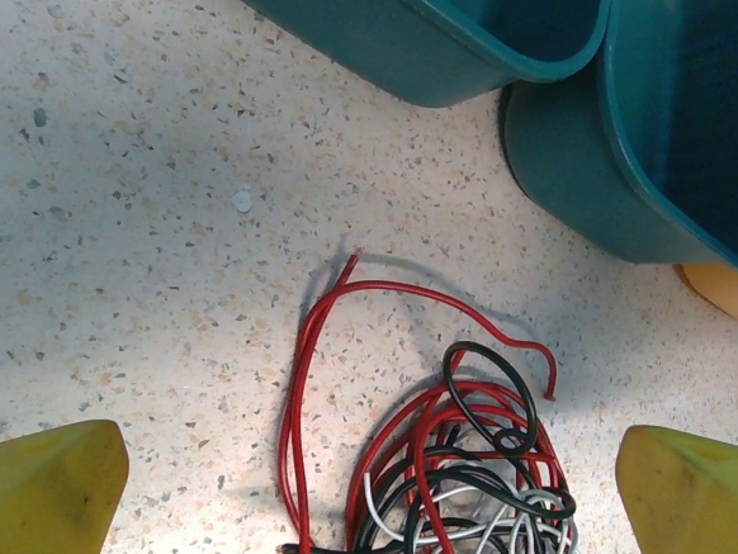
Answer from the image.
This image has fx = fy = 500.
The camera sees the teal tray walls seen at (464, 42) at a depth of 15 cm.
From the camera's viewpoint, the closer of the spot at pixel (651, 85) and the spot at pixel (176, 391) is the spot at pixel (176, 391).
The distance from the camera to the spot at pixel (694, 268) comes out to 32 cm.
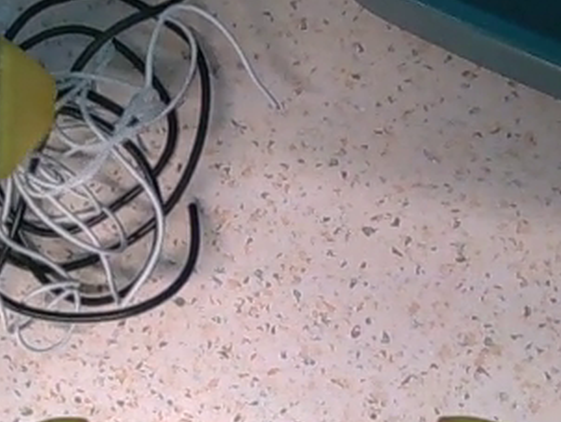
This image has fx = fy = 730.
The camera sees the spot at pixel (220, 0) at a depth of 27 cm.
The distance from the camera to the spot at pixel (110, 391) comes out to 26 cm.
